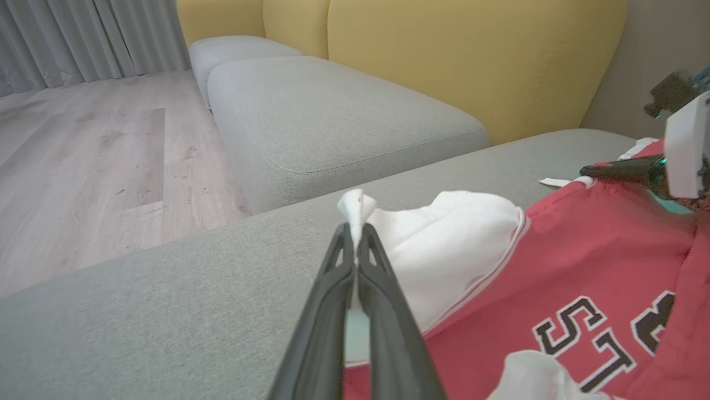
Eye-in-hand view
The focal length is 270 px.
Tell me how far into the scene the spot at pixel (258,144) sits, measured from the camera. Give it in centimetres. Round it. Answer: about 56 centimetres
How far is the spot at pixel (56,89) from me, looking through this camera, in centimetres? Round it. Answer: about 225 centimetres
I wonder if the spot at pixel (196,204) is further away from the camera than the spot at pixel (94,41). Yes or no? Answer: no
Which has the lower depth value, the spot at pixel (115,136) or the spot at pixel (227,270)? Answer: the spot at pixel (227,270)
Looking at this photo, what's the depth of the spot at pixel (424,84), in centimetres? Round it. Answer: about 87 centimetres
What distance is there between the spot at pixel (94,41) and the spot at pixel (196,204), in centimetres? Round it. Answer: about 273 centimetres
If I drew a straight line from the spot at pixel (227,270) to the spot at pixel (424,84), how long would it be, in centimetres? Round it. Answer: about 85 centimetres
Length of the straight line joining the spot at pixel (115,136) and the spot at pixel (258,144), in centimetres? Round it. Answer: about 141 centimetres
